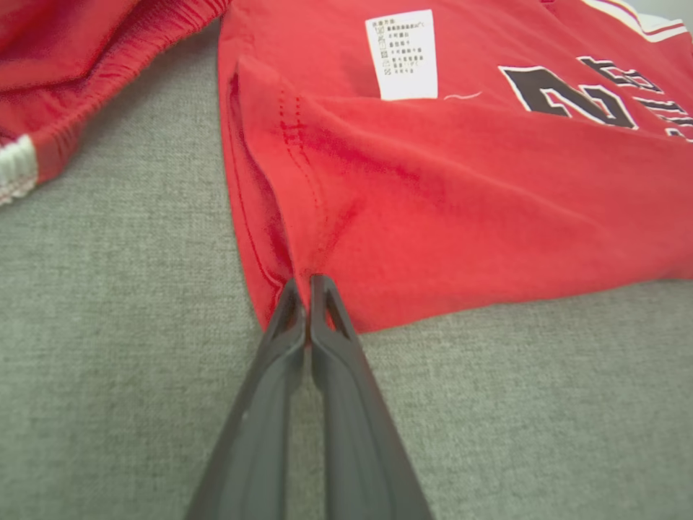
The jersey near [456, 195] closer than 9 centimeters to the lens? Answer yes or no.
No
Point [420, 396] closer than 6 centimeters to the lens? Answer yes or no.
No
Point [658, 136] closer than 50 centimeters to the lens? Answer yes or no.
Yes
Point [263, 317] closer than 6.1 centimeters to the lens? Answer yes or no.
No
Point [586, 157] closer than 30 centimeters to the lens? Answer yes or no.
Yes
